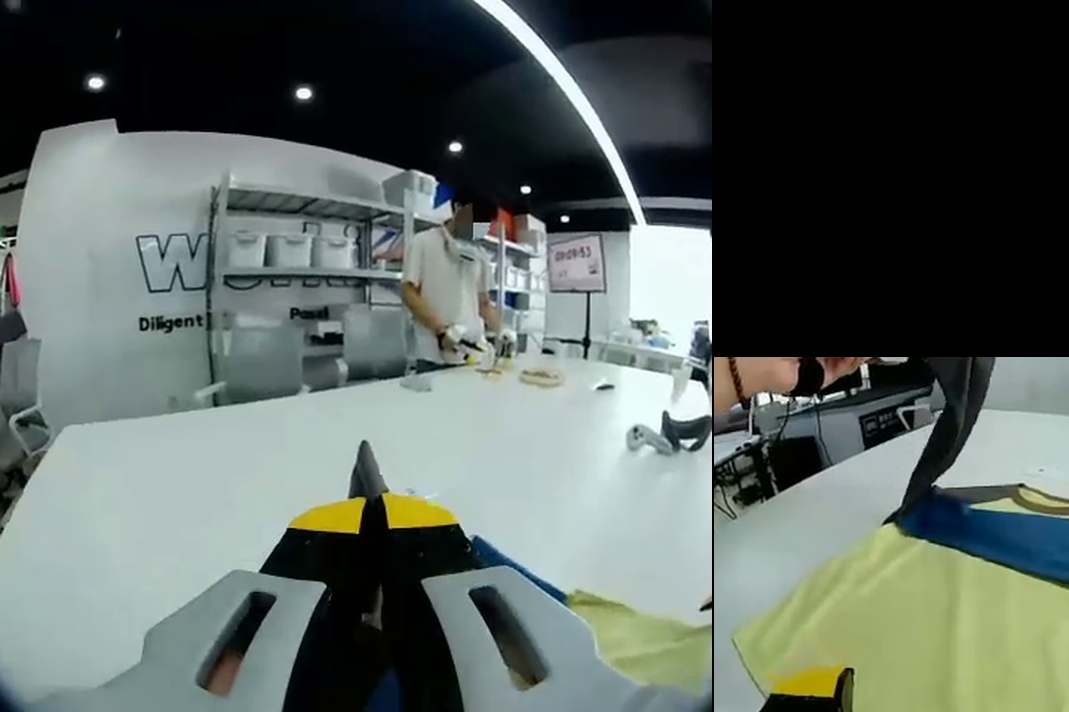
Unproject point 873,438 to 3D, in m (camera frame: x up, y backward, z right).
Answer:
(0.726, -2.290, -0.159)

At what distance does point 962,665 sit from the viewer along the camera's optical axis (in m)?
0.21

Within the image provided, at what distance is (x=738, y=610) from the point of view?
0.33m

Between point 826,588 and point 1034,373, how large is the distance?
2.67 metres

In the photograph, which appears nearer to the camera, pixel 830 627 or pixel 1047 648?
pixel 1047 648

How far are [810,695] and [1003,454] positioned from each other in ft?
2.03

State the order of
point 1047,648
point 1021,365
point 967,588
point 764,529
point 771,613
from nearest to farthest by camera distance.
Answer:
point 1047,648 < point 967,588 < point 771,613 < point 764,529 < point 1021,365

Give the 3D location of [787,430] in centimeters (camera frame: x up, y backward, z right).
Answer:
(94.6, -269.4, -100.8)

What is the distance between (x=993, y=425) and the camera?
855mm

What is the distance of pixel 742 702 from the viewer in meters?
0.22

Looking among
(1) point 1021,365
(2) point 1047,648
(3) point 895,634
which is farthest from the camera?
(1) point 1021,365

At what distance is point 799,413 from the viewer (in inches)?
99.15

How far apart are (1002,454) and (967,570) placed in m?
0.39

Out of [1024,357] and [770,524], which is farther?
[1024,357]

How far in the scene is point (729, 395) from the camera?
0.703 feet

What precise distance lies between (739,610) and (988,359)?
1.298ft

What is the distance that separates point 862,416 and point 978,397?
80.72 inches

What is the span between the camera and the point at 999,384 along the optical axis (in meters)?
2.42

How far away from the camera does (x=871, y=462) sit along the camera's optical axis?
2.344 feet

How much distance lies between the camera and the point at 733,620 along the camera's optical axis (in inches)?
12.50

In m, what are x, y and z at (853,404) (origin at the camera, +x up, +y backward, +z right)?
(0.963, -2.183, -0.316)

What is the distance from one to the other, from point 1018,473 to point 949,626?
14.15 inches

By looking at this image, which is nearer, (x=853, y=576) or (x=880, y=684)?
(x=880, y=684)
